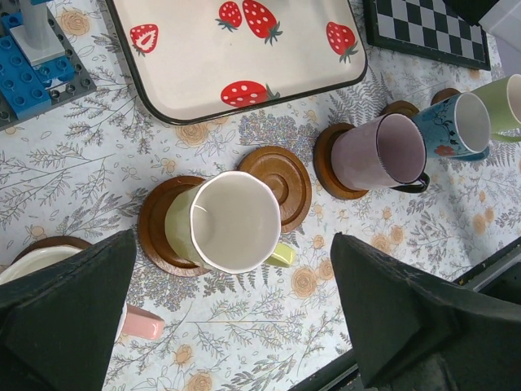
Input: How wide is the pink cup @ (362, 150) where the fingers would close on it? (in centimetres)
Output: 11.6 cm.
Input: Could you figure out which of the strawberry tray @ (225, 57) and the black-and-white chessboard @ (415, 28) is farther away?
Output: The black-and-white chessboard.
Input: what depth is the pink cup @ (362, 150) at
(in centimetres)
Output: 42.1 cm.
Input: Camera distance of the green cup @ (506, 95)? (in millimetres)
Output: 514 mm.
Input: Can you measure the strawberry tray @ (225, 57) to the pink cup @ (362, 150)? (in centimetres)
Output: 20.2 cm.
